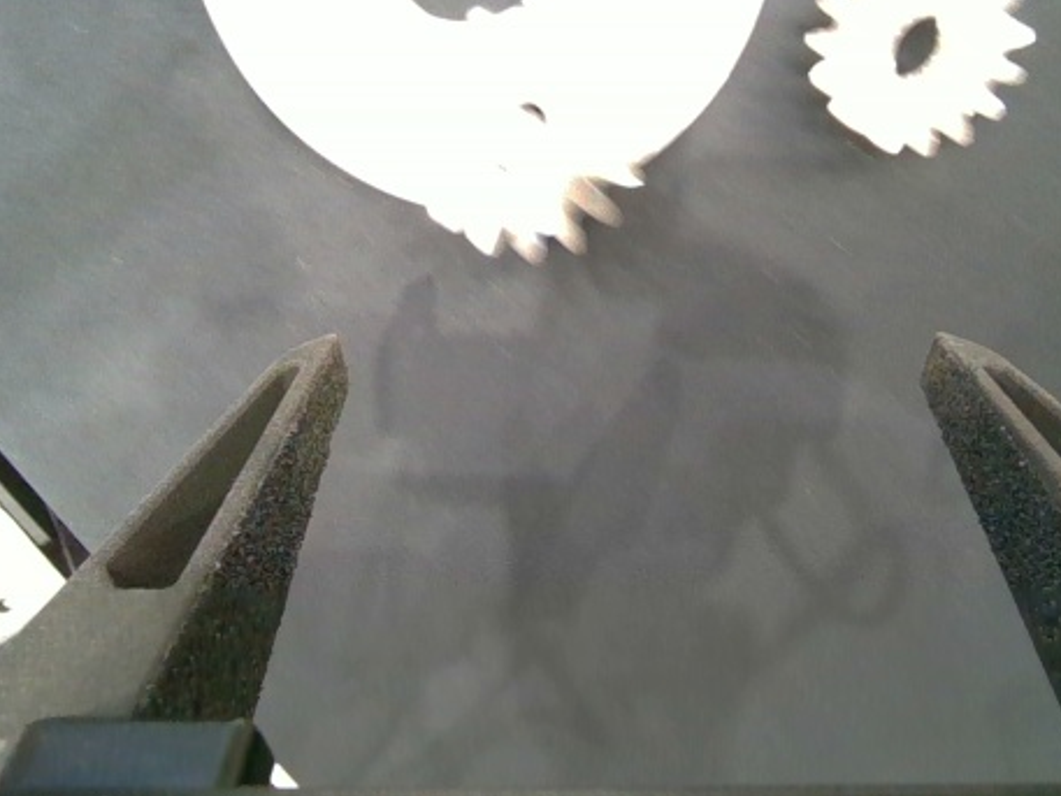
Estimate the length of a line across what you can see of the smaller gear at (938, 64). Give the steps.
Actual size ≈ 4.4 cm
Edges: (818, 64), (1013, 64)
Apparent size = 1013 - 818 = 195 px
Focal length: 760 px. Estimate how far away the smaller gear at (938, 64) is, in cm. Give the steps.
Distance = focal length · actual size / apparent size = 760 · 4.4 / 195 = 17.1 cm
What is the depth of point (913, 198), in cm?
19.5
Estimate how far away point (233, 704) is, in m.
0.083
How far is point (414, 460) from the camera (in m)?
0.226
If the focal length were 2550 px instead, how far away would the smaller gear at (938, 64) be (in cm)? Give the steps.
Distance = focal length · actual size / apparent size = 2550 · 4.4 / 195 = 57.5 cm
